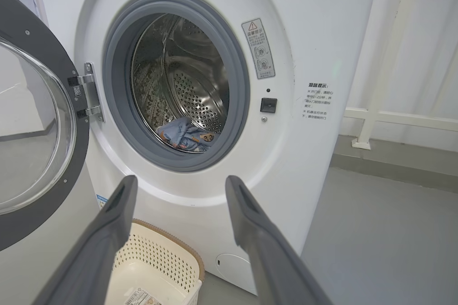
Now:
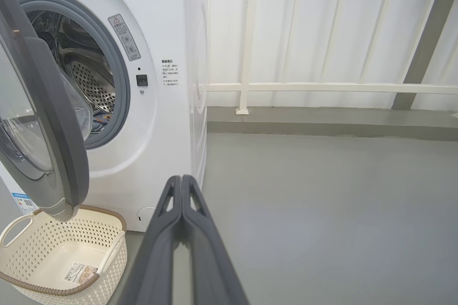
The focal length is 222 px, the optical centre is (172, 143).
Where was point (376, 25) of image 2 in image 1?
out of view
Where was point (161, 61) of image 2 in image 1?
[308, 85]
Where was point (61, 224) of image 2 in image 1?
[132, 239]
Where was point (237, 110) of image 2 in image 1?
[354, 142]
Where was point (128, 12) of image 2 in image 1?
[275, 18]
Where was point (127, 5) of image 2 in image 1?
[275, 7]
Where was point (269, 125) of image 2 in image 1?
[399, 170]
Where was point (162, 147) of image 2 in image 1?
[277, 193]
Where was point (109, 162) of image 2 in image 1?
[201, 190]
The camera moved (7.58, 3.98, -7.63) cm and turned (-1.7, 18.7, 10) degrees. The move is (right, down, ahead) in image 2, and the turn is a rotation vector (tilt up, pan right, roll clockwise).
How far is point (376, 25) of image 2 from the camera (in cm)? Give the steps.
Same point in image 1: out of view, so can't triangulate
Depth by eye ≈ 92.2 cm
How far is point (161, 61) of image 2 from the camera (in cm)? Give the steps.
Same point in image 1: (308, 85)
Lens distortion: small
With the camera's turn undone = (308, 85) rotated by (1.7, -18.7, -10) degrees = (213, 71)
Parallax in x = 213 - 161 = 52 px
Pixels from centre = 213 - 172 = 41 px
Depth = (focal length * move right - pixels from centre * move ahead) / parallax = (222 * 7.58 - 41 * (-7.63)) / 52 = (1682.76 - (-312.83)) / 52 = 1995.59 / 52 = 38.4 cm
